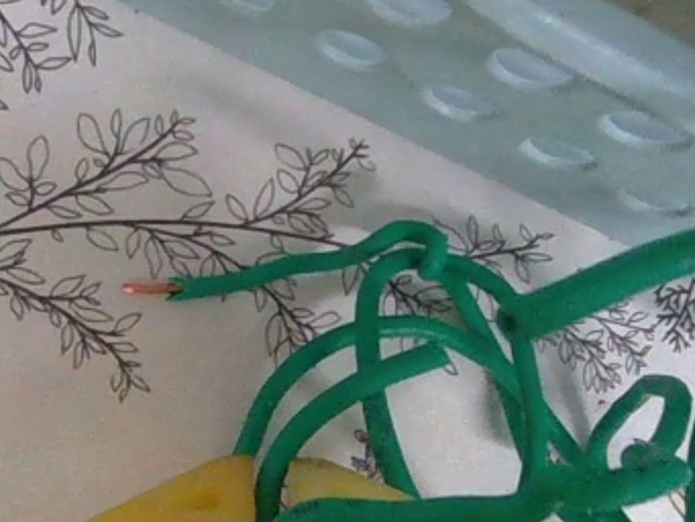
nearest pick (the spot at (208, 194), the spot at (245, 502))	The spot at (245, 502)
viewer distance to the spot at (190, 402)	4 inches
the spot at (490, 347)/the spot at (445, 45) closer to camera	The spot at (445, 45)
